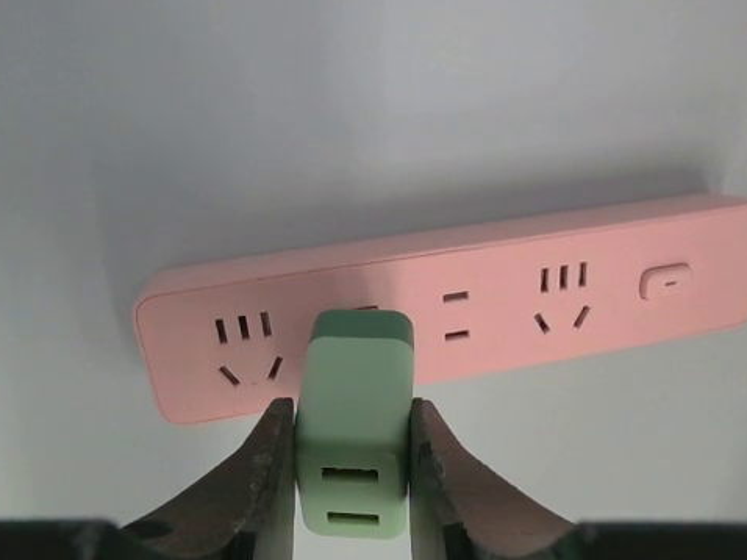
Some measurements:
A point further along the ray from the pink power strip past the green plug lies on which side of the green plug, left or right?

left

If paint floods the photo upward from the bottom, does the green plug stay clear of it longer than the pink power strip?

no

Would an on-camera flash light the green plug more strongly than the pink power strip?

yes

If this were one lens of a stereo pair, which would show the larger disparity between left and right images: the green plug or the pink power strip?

the green plug

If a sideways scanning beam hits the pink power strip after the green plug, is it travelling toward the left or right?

right

